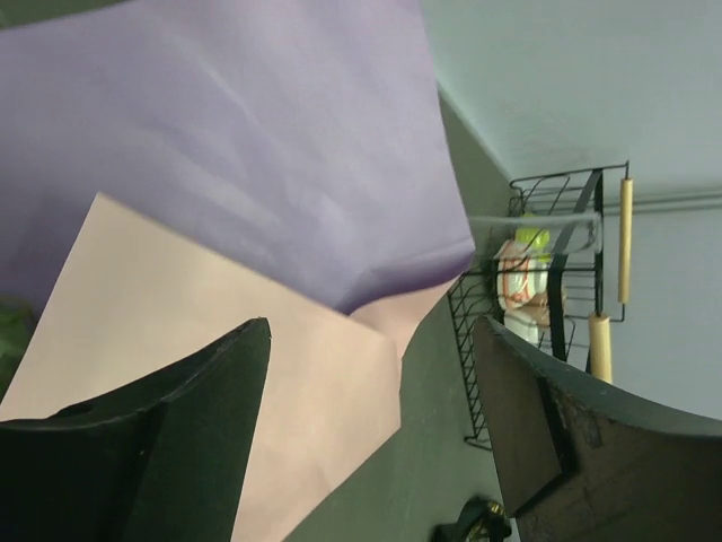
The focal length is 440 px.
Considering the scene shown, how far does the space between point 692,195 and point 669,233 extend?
0.08 m

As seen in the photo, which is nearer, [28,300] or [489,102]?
[28,300]

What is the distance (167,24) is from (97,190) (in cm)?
12.2

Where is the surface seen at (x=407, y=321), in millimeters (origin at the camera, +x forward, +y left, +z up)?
(485, -45, -54)

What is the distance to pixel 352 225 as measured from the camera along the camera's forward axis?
43.5 centimetres

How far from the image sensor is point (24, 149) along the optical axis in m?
0.22

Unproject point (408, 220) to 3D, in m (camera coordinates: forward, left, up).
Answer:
(0.442, -0.042, 0.051)

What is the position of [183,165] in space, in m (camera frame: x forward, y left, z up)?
(0.294, 0.123, 0.071)

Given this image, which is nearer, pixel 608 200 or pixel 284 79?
pixel 284 79

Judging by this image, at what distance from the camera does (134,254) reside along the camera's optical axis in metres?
0.22

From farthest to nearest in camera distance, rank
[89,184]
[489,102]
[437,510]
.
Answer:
1. [489,102]
2. [437,510]
3. [89,184]

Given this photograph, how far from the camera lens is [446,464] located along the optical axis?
2.000 ft

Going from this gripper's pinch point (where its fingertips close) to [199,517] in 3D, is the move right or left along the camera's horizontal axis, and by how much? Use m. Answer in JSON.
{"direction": "left", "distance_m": 0.036}

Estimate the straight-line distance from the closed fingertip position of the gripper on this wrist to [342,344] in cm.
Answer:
22.5

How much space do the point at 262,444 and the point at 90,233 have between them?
6.90 inches

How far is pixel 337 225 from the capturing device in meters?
0.42

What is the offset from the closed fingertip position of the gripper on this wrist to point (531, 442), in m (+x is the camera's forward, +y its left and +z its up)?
(-0.054, -0.035, -0.018)

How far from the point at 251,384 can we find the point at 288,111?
11.22 inches

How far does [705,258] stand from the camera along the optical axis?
2.680 ft

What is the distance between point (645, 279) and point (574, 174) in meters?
0.26

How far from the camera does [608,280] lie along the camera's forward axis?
2.958 feet

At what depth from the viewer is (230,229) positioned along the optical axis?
1.065 feet

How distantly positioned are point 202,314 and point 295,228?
0.14m

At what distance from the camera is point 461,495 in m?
0.65

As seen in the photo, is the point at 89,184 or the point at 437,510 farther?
the point at 437,510

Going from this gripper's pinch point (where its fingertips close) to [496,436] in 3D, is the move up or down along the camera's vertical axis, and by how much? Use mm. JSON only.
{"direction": "down", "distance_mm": 27}

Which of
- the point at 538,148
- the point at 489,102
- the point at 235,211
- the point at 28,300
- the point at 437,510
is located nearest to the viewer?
the point at 28,300
